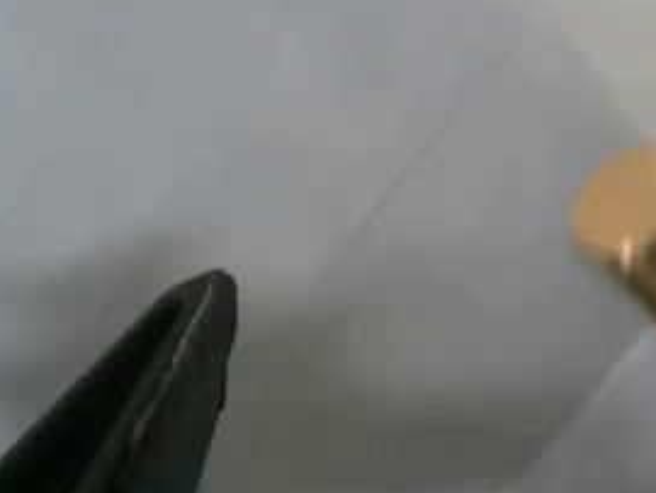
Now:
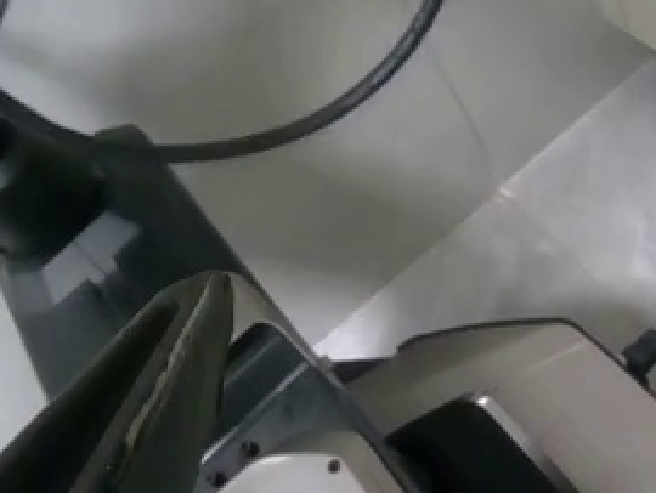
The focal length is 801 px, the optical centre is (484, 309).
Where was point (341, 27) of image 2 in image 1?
[361, 351]
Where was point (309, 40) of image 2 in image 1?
[329, 370]
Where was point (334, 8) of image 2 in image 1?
[347, 338]
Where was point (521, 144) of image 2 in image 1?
[607, 395]
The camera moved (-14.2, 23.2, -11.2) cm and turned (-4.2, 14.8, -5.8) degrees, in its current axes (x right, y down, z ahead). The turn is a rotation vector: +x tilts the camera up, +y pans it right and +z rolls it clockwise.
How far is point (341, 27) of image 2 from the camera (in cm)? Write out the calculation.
Same point in image 1: (361, 351)
Lens distortion: small
Corrected for the turn = (361, 351) rotated by (4.2, -14.8, 5.8) degrees = (135, 268)
Parallax in y = 268 − 27 = 241 px
Pixels from centre = 268 − 309 = -41 px
Depth = (focal length × move down − pixels from centre × move ahead) ÷ parallax = (801 × 23.2 − (-41) × (-11.2)) ÷ 241 = (18583.2 − 459.2) ÷ 241 = 18124 ÷ 241 = 75.2 cm
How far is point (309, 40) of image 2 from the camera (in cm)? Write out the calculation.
Same point in image 1: (329, 370)
Lens distortion: small
Corrected for the turn = (329, 370) rotated by (4.2, -14.8, 5.8) degrees = (96, 285)
Parallax in y = 285 − 40 = 245 px
Pixels from centre = 285 − 309 = -24 px
Depth = (focal length × move down − pixels from centre × move ahead) ÷ parallax = (801 × 23.2 − (-24) × (-11.2)) ÷ 245 = (18583.2 − 268.8) ÷ 245 = 18314.4 ÷ 245 = 74.8 cm
